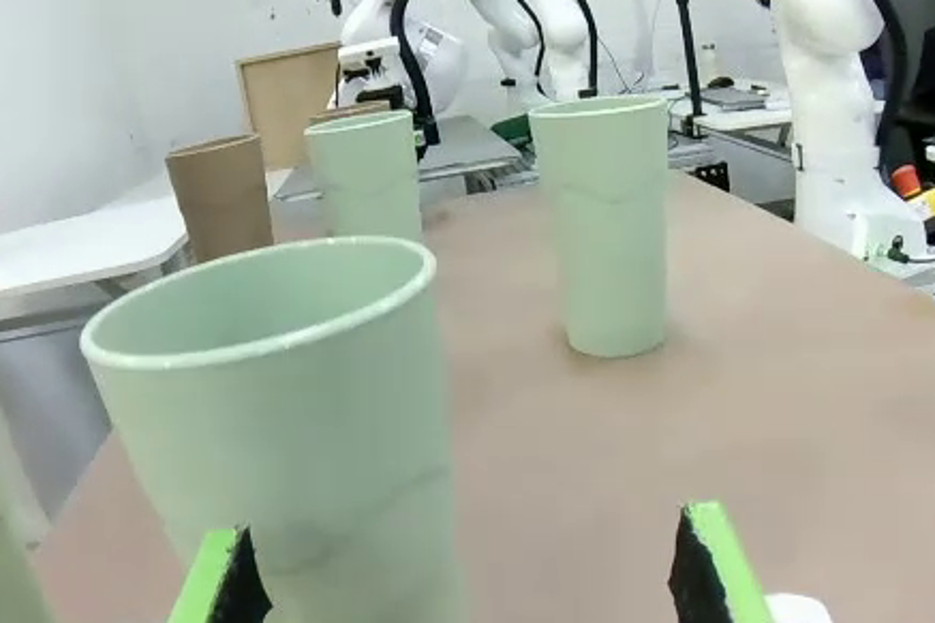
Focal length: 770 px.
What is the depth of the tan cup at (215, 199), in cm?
68.2
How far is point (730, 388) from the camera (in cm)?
42.7
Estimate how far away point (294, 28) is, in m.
3.428
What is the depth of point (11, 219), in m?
2.071
